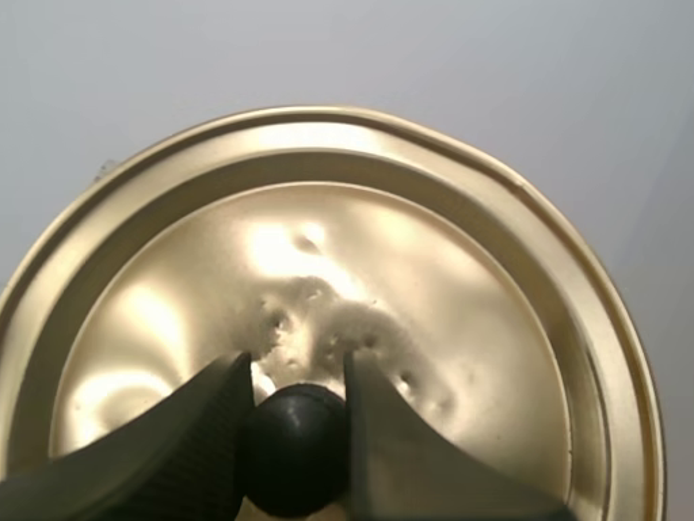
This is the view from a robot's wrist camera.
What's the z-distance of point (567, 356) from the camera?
13.6 cm.
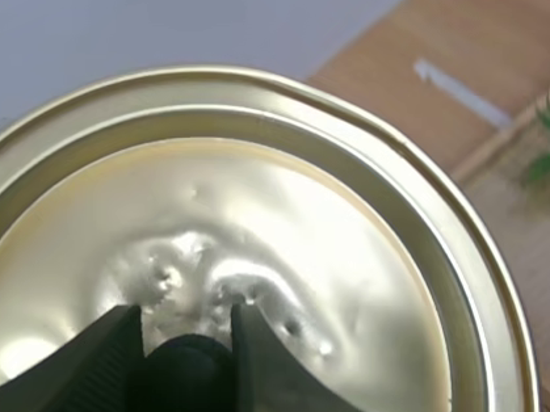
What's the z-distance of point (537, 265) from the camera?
32.4 cm.
